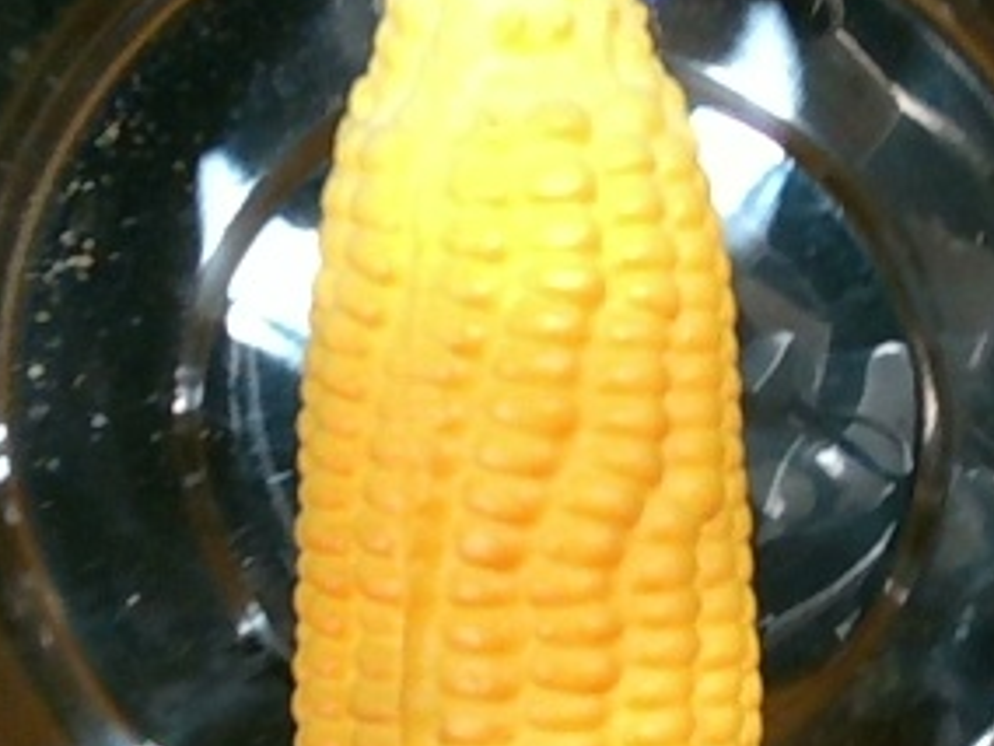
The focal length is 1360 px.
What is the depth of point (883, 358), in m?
0.242
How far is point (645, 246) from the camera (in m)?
0.125
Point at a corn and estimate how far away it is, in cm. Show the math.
Position in the image: (530, 653)
Edges: (302, 497), (743, 497)
Size in the image = 743 − 302 = 441 px
True size ≈ 4.3 cm
Distance from the camera = focal length × true size / size in the image = 1360 × 4.3 / 441 = 13.3 cm
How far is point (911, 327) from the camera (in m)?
0.239
